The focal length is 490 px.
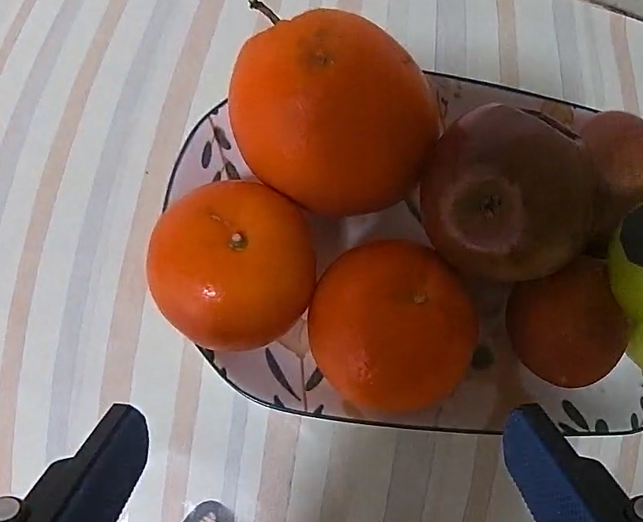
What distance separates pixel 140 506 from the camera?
200mm

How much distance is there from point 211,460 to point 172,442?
2.0 centimetres

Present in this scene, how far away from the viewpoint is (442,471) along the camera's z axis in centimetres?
20.4

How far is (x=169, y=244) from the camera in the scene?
16.0cm

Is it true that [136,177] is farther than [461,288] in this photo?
Yes

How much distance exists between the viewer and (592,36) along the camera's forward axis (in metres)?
0.256

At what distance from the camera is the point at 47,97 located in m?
0.245

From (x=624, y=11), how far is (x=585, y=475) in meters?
0.332

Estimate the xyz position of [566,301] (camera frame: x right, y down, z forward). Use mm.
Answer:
(90, 15, 162)

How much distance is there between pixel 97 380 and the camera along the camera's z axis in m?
0.212

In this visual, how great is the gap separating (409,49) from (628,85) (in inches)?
5.73

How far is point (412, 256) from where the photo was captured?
17.0cm

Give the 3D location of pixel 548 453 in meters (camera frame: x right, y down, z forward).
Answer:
(0.048, 0.040, 0.088)

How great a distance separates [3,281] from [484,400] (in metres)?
0.249

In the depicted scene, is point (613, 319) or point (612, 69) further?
point (612, 69)

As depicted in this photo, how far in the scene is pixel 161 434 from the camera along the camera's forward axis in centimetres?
20.8

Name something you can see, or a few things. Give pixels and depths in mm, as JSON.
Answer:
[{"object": "plate", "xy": [194, 146], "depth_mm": 205}, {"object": "striped mat", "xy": [5, 209], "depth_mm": 231}, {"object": "largest orange", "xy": [332, 110], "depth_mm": 155}, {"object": "brownish apple", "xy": [510, 193], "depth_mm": 144}]

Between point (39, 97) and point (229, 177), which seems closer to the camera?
point (229, 177)
